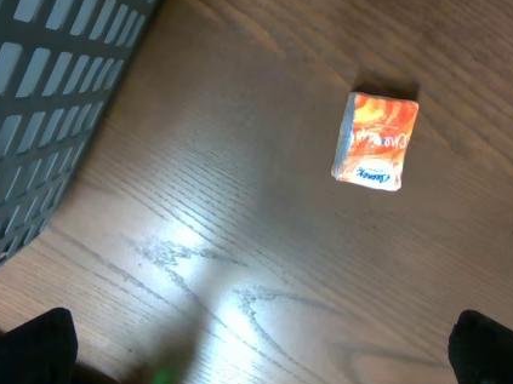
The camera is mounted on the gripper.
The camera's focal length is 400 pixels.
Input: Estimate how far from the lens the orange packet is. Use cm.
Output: 31.4
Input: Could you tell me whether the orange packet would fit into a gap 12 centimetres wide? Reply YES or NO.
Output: YES
